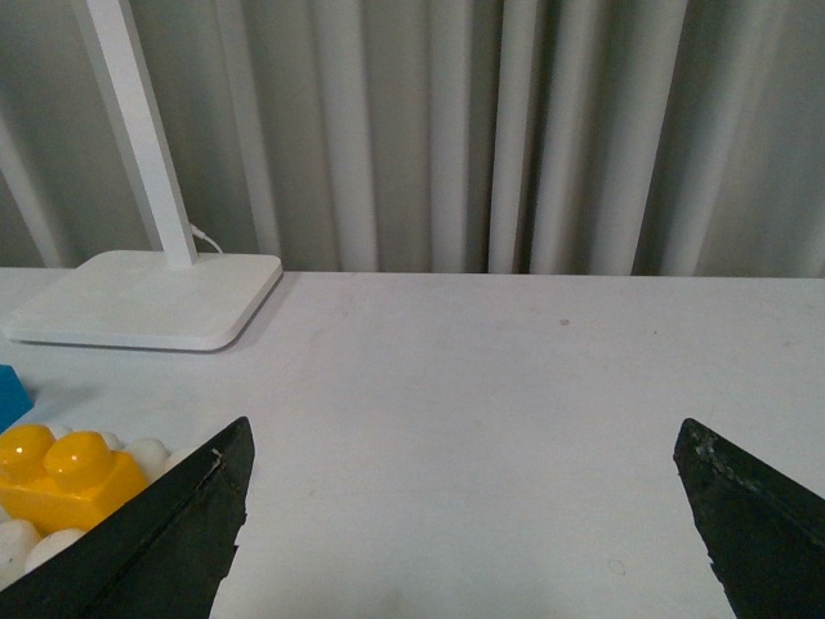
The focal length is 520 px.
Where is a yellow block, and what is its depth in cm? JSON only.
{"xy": [70, 482], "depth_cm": 22.9}
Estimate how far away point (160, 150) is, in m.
0.47
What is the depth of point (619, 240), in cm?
52.8
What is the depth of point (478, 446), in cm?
32.9
